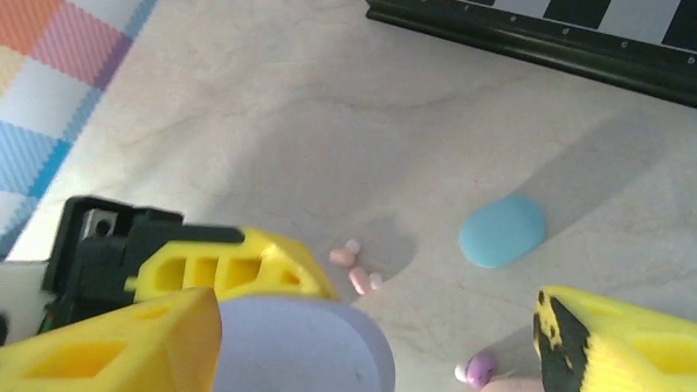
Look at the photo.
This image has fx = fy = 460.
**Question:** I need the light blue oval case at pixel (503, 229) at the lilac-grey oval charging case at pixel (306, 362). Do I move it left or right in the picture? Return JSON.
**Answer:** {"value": "left"}

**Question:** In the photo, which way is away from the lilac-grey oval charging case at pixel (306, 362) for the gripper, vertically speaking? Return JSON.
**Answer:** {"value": "up"}

